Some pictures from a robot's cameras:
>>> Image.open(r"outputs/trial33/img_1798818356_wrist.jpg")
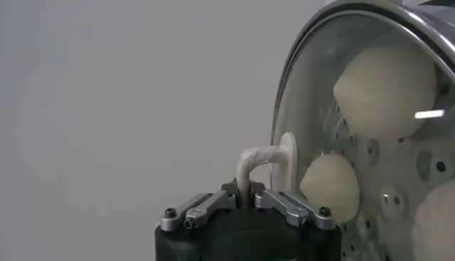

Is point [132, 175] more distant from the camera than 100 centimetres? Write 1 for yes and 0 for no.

0

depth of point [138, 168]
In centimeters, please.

48.1 centimetres

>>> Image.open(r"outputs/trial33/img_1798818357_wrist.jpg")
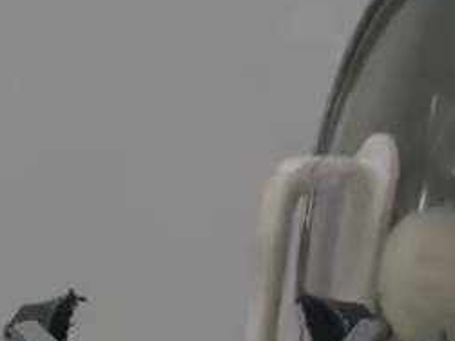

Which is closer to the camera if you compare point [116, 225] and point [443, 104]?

point [443, 104]

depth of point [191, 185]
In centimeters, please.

55.5 centimetres

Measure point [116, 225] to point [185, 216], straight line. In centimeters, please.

6.4 centimetres

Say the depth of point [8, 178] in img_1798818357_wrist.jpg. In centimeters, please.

52.1 centimetres

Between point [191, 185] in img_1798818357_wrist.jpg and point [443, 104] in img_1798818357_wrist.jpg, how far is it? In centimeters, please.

27.2 centimetres

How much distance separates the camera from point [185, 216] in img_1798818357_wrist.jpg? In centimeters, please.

55.3 centimetres

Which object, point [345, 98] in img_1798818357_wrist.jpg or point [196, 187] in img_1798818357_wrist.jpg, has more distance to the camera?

point [196, 187] in img_1798818357_wrist.jpg

